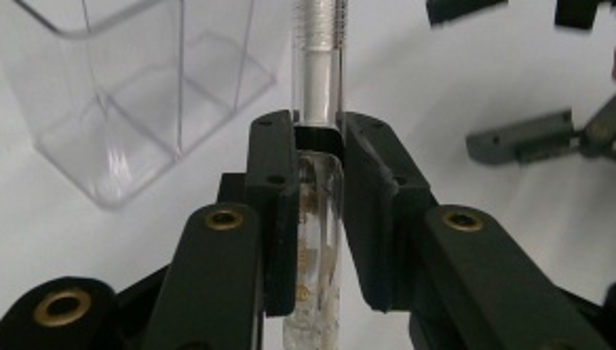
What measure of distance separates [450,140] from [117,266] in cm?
19.5

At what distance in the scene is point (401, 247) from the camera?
86 millimetres

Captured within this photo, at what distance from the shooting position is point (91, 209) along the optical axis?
0.20 m

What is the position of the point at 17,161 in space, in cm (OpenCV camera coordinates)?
(-13.7, -0.6, 20.8)

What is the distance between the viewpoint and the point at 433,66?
312 millimetres

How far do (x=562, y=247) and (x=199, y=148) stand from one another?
0.648 feet

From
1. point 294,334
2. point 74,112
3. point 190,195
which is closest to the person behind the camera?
point 294,334

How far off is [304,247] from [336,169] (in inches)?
0.82

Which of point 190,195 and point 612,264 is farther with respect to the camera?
point 612,264

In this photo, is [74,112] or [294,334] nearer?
[294,334]

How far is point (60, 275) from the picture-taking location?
0.18m

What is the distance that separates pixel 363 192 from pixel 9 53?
0.14m

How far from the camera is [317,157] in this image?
4.50 inches

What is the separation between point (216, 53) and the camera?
194 mm

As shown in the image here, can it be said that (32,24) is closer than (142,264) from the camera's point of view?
Yes

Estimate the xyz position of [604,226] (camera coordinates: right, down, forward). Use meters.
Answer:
(0.165, 0.028, 0.264)

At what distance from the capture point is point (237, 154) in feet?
0.78

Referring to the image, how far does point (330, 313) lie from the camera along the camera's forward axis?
0.12m

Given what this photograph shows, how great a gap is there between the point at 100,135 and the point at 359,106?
157 mm

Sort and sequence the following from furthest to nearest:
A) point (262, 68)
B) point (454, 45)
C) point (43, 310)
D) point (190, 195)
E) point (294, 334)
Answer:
1. point (454, 45)
2. point (262, 68)
3. point (190, 195)
4. point (294, 334)
5. point (43, 310)

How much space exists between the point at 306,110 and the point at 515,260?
0.07 metres

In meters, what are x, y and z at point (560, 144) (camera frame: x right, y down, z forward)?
(0.107, -0.013, 0.198)

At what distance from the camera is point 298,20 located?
0.427 ft
